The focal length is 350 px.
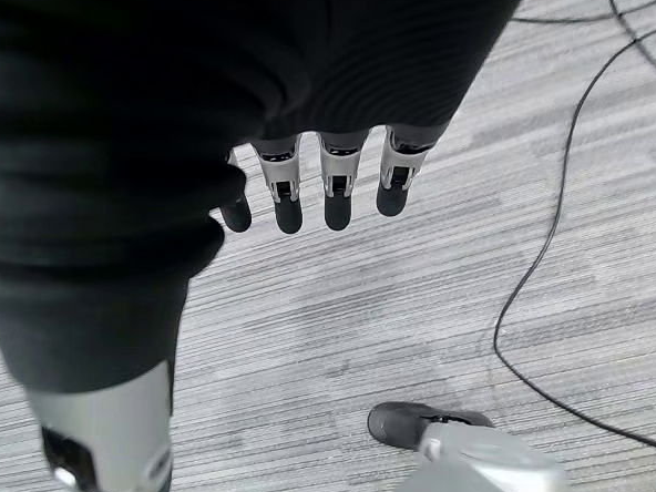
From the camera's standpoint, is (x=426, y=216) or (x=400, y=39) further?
(x=426, y=216)

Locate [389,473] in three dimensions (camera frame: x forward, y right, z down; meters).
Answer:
(0.566, 0.099, 0.368)

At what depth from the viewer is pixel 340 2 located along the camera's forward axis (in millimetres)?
57

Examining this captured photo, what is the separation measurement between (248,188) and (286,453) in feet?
1.661

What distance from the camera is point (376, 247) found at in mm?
650

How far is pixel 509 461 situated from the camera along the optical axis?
310mm

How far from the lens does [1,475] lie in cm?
71.2

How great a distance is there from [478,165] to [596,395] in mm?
412

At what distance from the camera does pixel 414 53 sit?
0.071 m

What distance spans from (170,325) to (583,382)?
26.92 inches

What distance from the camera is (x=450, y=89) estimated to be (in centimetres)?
8.5

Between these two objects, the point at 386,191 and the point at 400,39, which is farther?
the point at 386,191

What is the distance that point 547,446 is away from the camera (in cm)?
54.1

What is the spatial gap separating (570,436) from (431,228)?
0.376 meters

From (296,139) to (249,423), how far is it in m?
0.630

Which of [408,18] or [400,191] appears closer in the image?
[408,18]

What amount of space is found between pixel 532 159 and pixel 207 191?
0.711 m

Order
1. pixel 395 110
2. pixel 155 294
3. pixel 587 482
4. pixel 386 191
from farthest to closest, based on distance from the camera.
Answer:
pixel 587 482 → pixel 386 191 → pixel 395 110 → pixel 155 294

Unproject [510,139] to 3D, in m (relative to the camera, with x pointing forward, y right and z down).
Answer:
(0.662, 0.325, -0.191)

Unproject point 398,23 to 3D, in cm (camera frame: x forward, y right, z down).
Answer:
(6.3, 1.2, -3.8)

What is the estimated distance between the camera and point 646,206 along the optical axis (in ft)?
1.969

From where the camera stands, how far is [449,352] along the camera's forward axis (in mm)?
592

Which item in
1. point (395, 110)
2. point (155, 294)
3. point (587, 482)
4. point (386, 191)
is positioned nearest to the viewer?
point (155, 294)
